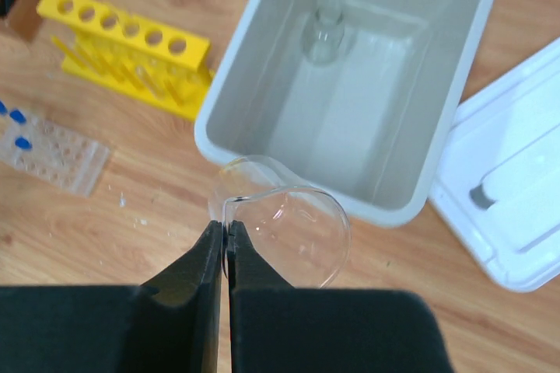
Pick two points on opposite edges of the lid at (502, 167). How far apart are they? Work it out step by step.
Real size ≈ 26.1 cm
Edge pixels: (502, 77), (502, 285)
Apparent size = 285 - 77 = 208 px
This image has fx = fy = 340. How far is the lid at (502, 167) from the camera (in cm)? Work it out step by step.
Depth = focal length × real size / apparent size = 340 × 26.1 / 208 = 42.7 cm
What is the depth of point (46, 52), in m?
0.509
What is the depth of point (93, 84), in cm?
49.1
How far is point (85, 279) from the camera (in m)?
0.445
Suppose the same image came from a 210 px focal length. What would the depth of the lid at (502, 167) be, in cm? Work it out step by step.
Depth = focal length × real size / apparent size = 210 × 26.1 / 208 = 26.4 cm
